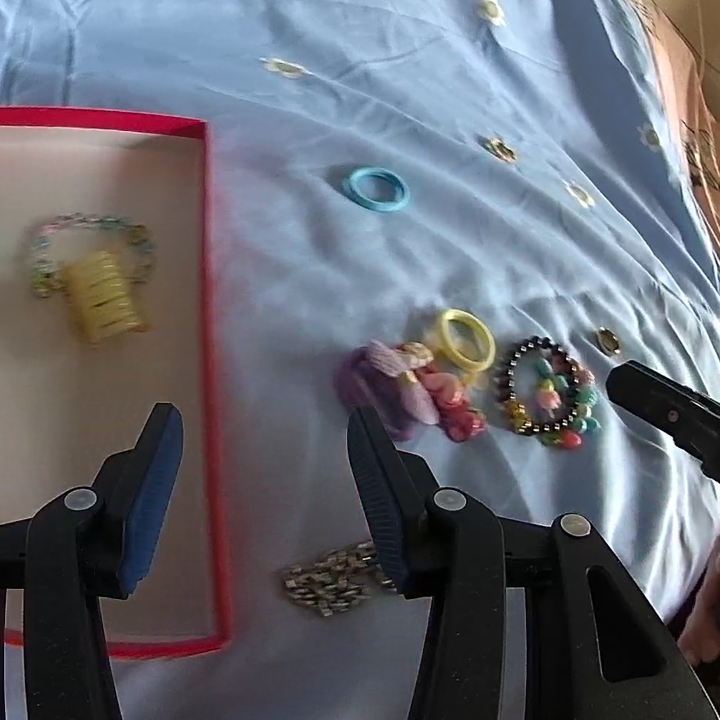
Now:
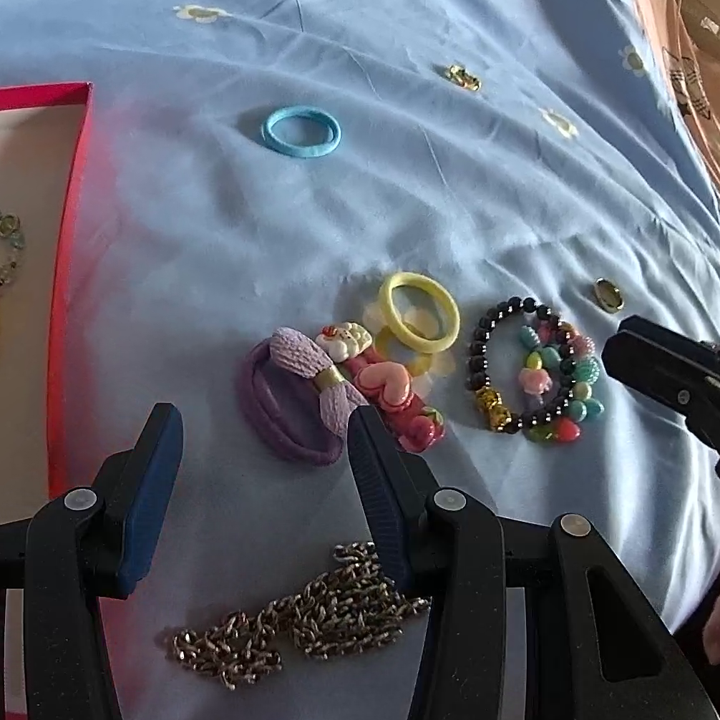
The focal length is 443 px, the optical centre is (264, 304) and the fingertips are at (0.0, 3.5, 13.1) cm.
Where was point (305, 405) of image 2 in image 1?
[385, 398]
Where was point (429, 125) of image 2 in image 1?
[475, 192]
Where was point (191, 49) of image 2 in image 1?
[281, 101]
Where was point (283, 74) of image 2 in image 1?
[361, 137]
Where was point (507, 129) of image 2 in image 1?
[536, 200]
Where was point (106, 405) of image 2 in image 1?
[236, 388]
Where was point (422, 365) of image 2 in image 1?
[466, 379]
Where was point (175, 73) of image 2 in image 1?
[274, 124]
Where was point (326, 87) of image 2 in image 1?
[396, 152]
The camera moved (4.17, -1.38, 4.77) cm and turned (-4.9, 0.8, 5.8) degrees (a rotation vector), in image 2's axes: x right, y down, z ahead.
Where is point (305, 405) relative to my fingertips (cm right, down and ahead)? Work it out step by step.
Match in image 1: (385, 398)
Lens distortion: too large to triangulate
Depth ≈ 14.0 cm
Right of the camera = (x - centre x) × depth / focal length = (305 - 264) × 14.0 / 443 = 1.3 cm
Down from the camera = (y - centre y) × depth / focal length = (405 - 304) × 14.0 / 443 = 3.2 cm
From the fingertips = (right, down, depth) - fingertips = (1.3, 3.2, 14.0) - (0.0, 3.5, 13.1) = (1.3, -0.3, 0.9) cm
If I closed now, would that point be between the fingertips? maybe
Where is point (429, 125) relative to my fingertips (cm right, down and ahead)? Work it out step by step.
Match in image 1: (475, 192)
Lens distortion: too large to triangulate
Depth ≈ 24.4 cm
Right of the camera ≈ 10.2 cm
Down from the camera ≈ -11.1 cm
From the fingertips = (right, down, depth) - fingertips = (10.2, -11.1, 24.4) - (0.0, 3.5, 13.1) = (10.2, -14.6, 11.3) cm
If I closed now, would that point be between the fingertips? no
